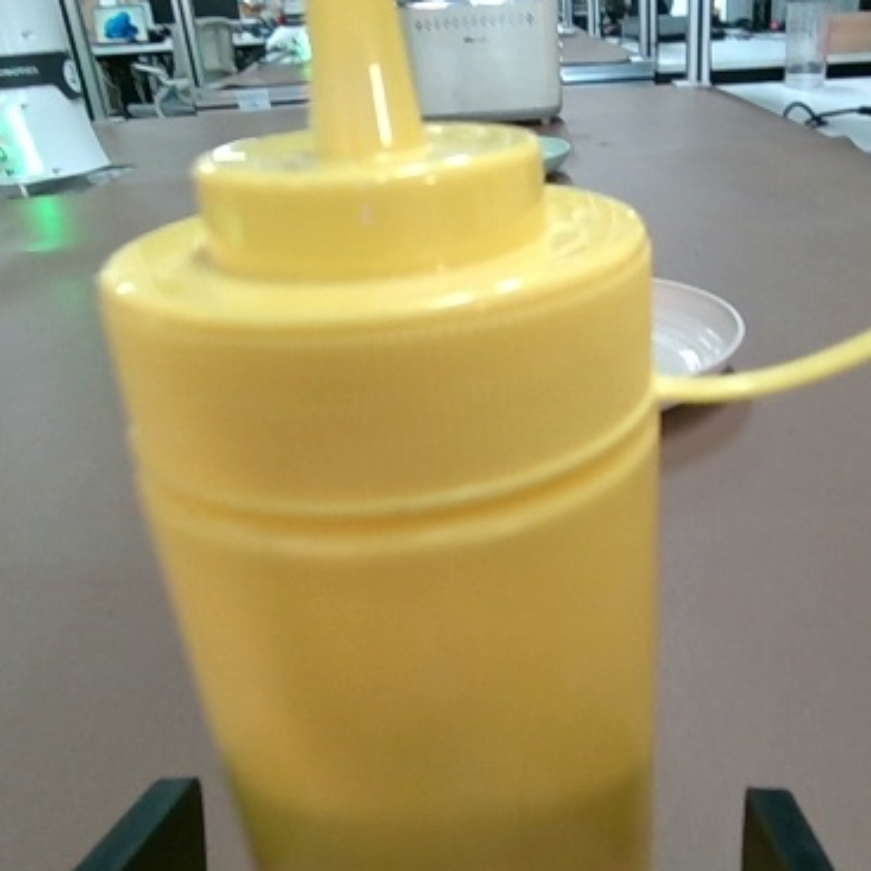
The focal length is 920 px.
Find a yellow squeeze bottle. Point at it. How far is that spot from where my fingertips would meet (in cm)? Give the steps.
Where the fingertips would meet: at (481, 808), depth ~ 16.4 cm
Yellow squeeze bottle: at (385, 352), depth ~ 7.8 cm
Ahead = object depth - fingertip depth = 7.8 - 16.4 = -8.6 cm
Right of the fingertips ~ -0.2 cm
Down from the fingertips ~ -7.0 cm
Straight-line distance = sqrt(ahead**2 + right**2 + down**2) = sqrt((-8.6)**2 + (-0.2)**2 + (-7.0)**2) = 11.1 cm
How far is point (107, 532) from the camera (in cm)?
37.2
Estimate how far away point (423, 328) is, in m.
0.078
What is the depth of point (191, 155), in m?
1.303
